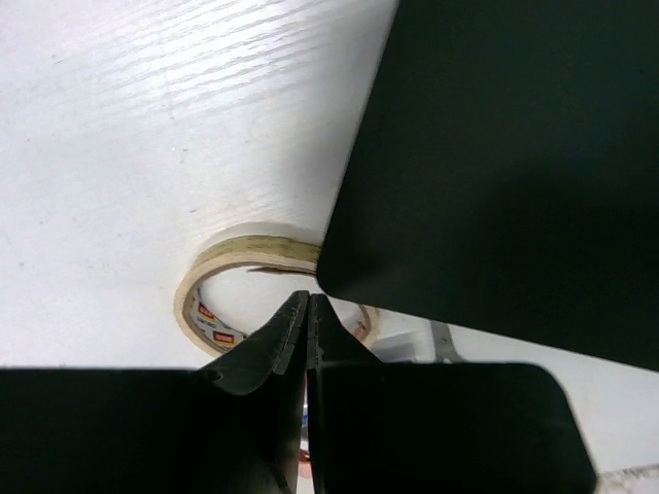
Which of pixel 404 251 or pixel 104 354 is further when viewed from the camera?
pixel 104 354

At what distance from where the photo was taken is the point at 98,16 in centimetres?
16.0

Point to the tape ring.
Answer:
(207, 298)

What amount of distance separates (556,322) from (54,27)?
25.8 cm

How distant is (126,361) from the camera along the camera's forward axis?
0.805 feet

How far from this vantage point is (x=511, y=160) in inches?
6.86

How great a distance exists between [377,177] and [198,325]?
0.13 m

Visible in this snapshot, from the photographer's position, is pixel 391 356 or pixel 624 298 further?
pixel 391 356

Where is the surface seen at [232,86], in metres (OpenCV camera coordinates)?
(-0.040, -0.071, 0.171)

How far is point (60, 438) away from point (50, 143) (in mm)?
198

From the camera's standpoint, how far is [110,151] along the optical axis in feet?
0.61

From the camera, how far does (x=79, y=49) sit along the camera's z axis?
0.17 meters

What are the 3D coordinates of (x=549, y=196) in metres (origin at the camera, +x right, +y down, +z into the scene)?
(0.101, -0.026, 0.180)

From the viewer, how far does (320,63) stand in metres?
0.17

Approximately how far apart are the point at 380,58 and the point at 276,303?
0.13 m

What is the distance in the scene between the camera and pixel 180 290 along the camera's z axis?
0.20 metres

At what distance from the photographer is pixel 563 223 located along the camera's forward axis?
183 mm

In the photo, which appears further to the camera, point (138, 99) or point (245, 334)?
point (245, 334)
